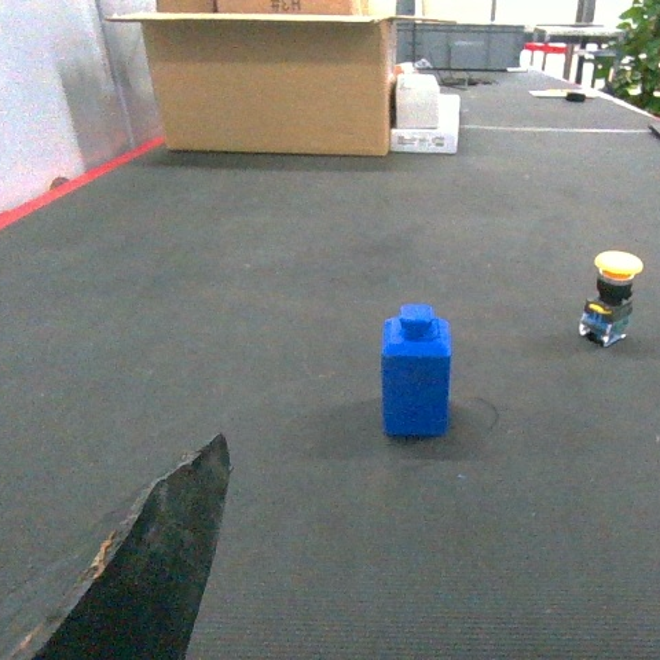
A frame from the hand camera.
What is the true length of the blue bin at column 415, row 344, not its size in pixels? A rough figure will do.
~9cm
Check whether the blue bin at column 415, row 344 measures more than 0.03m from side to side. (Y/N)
Y
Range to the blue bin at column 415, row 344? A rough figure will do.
~37cm
